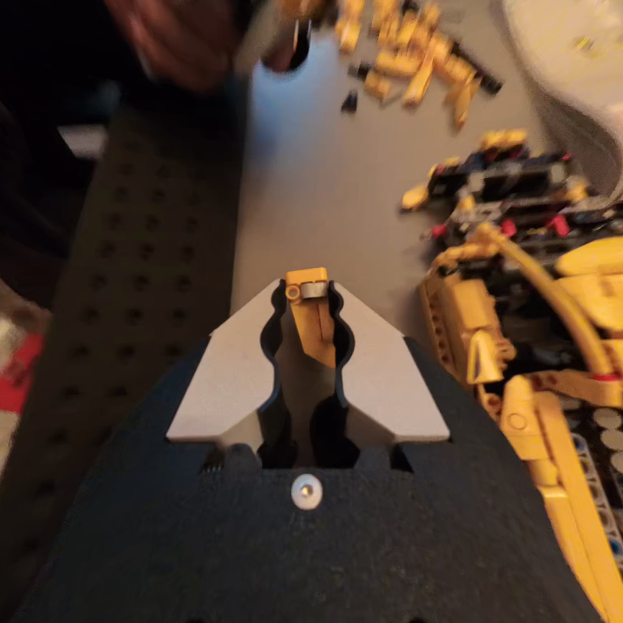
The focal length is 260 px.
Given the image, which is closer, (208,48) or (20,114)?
(208,48)

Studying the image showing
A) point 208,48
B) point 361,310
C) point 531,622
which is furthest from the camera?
point 208,48

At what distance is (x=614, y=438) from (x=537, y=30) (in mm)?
342

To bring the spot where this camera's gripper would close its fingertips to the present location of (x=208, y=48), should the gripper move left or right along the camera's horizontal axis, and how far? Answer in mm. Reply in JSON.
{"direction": "left", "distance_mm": 62}

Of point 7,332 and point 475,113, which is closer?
point 7,332

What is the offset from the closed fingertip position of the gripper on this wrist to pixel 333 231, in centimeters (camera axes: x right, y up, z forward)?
(1.7, 4.3, 3.8)

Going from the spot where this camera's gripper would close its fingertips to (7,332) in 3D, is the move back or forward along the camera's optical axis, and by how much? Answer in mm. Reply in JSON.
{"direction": "forward", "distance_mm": 21}

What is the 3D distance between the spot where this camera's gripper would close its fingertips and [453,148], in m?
0.17

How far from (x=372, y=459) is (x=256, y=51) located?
18.9cm

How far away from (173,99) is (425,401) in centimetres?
28.2

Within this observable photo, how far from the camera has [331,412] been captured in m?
0.15

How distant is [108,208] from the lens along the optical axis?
175 millimetres

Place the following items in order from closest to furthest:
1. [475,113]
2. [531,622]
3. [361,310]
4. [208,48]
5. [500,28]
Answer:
[531,622]
[361,310]
[208,48]
[475,113]
[500,28]

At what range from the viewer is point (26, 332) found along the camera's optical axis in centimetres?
17.9

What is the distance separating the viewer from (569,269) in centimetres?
9.8

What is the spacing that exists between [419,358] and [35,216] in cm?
26.2

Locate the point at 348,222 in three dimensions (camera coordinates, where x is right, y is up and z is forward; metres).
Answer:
(0.028, 0.066, 0.192)

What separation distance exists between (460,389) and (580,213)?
0.16 meters

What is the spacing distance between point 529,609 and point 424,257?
0.17m

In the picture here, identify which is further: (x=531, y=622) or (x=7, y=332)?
(x=7, y=332)

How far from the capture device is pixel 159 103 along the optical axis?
0.680 ft

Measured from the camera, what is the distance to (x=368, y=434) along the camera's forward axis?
6.8 centimetres

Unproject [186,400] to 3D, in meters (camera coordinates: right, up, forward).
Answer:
(-0.034, -0.024, 0.071)

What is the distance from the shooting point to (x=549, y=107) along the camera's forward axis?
20.6cm

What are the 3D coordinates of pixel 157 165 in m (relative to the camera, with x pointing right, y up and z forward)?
(-0.111, 0.105, 0.188)

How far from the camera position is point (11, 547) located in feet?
0.38

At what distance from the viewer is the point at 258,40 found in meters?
0.13
